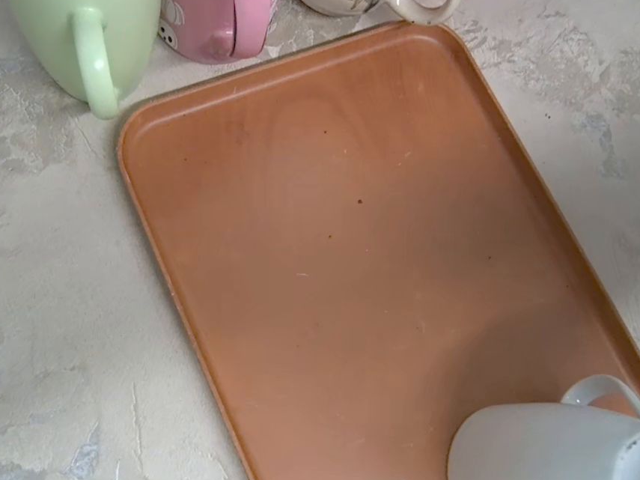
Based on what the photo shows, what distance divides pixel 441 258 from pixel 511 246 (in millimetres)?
56

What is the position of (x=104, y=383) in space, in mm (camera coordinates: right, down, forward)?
(-121, 74, 263)

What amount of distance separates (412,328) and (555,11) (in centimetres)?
30.0

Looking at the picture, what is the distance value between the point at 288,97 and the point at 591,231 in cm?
24.2

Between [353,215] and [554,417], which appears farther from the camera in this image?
[353,215]

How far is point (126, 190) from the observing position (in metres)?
0.302

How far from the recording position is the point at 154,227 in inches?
11.64

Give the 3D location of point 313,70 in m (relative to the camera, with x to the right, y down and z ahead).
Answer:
(-0.008, -0.111, 0.366)

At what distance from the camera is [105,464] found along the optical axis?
0.250 meters

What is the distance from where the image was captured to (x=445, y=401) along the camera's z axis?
31.6cm

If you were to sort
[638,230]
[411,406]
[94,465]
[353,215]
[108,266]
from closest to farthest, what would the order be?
[94,465]
[108,266]
[411,406]
[353,215]
[638,230]

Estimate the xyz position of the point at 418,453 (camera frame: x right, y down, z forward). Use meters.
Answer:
(0.057, 0.120, 0.300)

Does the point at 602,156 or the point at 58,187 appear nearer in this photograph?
the point at 58,187

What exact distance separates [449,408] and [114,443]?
0.655 feet

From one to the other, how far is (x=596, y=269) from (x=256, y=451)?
27.7 cm

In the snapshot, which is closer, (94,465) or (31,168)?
(94,465)

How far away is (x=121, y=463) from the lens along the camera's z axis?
253 mm

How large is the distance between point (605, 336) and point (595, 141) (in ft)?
0.485

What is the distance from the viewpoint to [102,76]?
23.0cm

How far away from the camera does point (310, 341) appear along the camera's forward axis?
302mm

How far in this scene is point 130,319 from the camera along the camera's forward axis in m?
0.278

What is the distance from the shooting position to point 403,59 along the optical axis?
0.394 meters

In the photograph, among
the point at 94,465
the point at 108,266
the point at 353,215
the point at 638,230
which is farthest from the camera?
the point at 638,230
